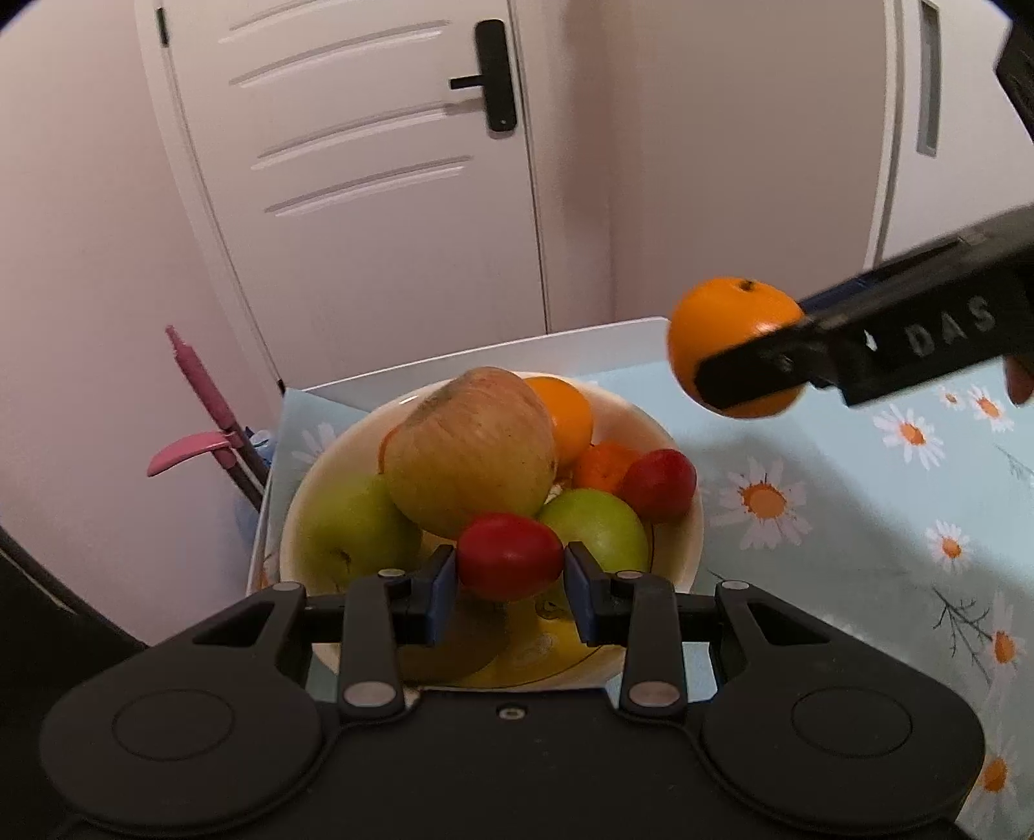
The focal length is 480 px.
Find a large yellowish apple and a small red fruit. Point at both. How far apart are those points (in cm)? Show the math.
Large yellowish apple: pixel (472, 450), depth ~ 16.5 cm
Small red fruit: pixel (508, 564), depth ~ 13.9 cm
Difference across the image ~ 3.6 cm
Depth difference = 16.5 - 13.9 = 2.6 cm
Straight-line distance = sqrt(difference across the image**2 + depth difference**2) = sqrt(3.6**2 + 2.6**2) = 4.4 cm
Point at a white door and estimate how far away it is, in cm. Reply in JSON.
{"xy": [362, 162], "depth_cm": 89.2}
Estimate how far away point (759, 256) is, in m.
0.58
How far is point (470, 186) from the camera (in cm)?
98.0
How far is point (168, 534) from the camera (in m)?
0.68
